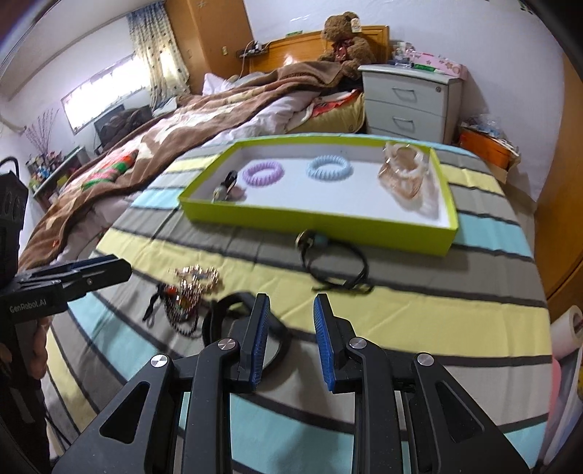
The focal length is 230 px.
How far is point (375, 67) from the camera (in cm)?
67.8
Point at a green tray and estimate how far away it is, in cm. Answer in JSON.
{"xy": [313, 219], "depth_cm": 17.7}
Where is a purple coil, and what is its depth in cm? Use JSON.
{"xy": [263, 174], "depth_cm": 28.5}
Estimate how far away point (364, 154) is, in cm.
26.2
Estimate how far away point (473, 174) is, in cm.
22.1
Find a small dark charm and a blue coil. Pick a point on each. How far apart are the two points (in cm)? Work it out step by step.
Small dark charm: at (228, 188), depth: about 25.1 cm
Blue coil: at (330, 168), depth: about 26.7 cm
Gap across the image: about 12.6 cm
Depth gap = 26.7 - 25.1 = 1.6 cm
Straight-line distance = sqrt(gap across the image^2 + depth gap^2) = sqrt(12.6^2 + 1.6^2) = 12.7 cm
